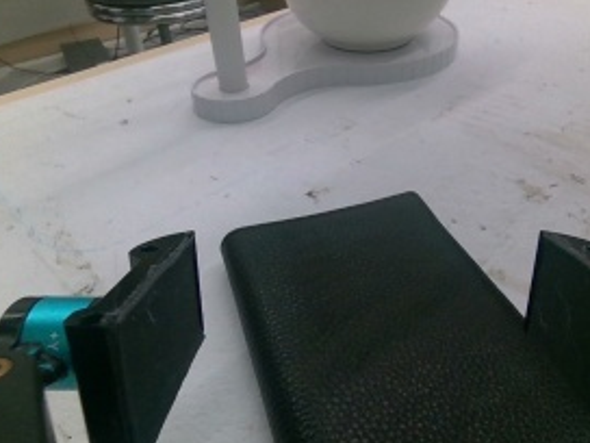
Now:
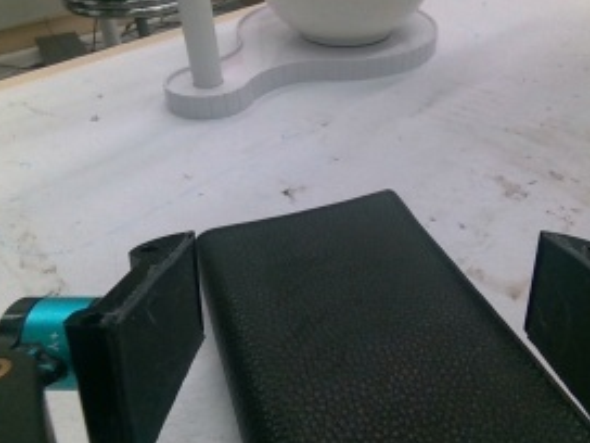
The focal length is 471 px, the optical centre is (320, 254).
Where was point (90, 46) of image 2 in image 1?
[112, 53]
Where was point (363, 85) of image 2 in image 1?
[384, 90]
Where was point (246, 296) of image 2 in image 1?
[273, 292]
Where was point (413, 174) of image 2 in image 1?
[434, 177]
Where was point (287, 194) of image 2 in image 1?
[311, 195]
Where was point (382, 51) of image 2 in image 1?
[404, 55]
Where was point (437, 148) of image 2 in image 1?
[458, 152]
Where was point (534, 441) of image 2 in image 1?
[555, 436]
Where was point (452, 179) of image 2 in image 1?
[473, 182]
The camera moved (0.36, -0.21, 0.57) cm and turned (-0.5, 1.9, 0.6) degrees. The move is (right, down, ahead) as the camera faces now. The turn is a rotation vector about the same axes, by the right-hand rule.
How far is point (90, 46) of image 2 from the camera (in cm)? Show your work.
Match in image 1: (112, 53)
Lens distortion: small
Without the rotation = (112, 53) rotated by (0.5, -1.9, -0.6) degrees = (90, 47)
Parallax in y = 47 - 46 = 1 px, too small to triangulate
Depth ≈ 205.0 cm
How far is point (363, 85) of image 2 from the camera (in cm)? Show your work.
Match in image 1: (384, 90)
Lens distortion: small
Without the rotation = (384, 90) rotated by (0.5, -1.9, -0.6) degrees = (367, 85)
Parallax in x = 367 - 363 = 4 px, too small to triangulate
Depth ≈ 34.7 cm
